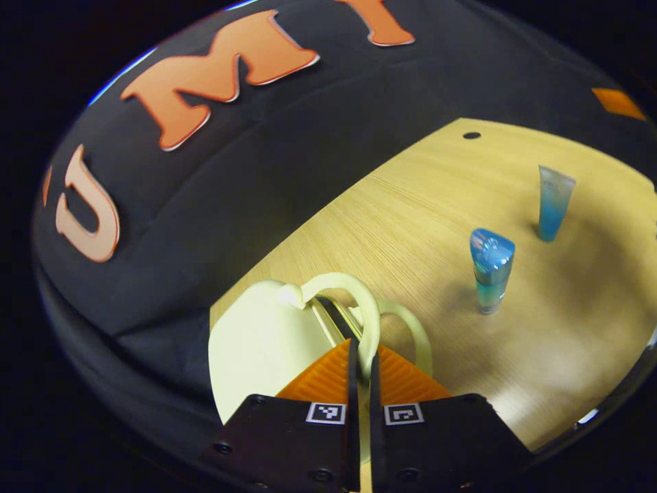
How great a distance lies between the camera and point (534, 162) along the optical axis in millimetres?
244

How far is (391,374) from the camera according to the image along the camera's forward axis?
93 mm

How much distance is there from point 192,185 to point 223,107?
0.201 m

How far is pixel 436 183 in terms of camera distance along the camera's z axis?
16.15 inches

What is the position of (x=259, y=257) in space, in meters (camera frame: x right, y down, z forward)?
(-0.198, 0.033, 0.608)

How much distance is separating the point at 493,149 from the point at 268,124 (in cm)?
50.6

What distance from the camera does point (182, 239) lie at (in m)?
0.473

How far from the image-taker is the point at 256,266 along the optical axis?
2.012 feet

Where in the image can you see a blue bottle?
(491,269)

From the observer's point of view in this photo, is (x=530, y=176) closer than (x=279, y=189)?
Yes

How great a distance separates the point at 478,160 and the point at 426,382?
506 millimetres

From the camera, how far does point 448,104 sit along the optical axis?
1.560ft

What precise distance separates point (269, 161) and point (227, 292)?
45.3cm

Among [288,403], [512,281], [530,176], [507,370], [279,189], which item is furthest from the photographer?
[279,189]

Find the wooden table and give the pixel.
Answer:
(403, 226)

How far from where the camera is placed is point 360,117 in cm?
44.0

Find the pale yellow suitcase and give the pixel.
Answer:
[259, 342]

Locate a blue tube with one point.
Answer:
[553,203]

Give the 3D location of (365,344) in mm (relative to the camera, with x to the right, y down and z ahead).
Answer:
(21, 67, 120)

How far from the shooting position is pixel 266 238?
582 millimetres

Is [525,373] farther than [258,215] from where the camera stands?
No
